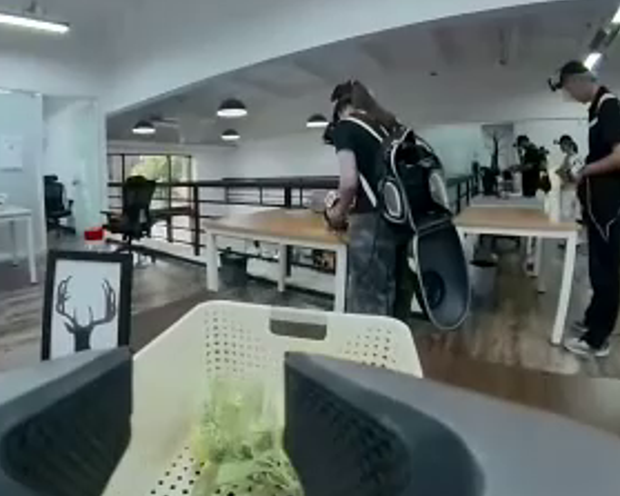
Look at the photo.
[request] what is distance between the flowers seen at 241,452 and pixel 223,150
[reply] Best guess: 17.6 feet.
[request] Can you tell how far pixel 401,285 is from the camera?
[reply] Maybe 5.2 feet.
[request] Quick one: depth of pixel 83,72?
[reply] 12.5 feet, roughly.
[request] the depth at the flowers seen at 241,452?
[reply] Its depth is about 0.9 feet.
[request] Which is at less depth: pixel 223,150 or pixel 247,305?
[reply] That's pixel 247,305.
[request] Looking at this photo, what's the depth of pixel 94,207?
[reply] Around 14.1 feet.
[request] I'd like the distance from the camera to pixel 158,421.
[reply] It's 1.0 feet away.
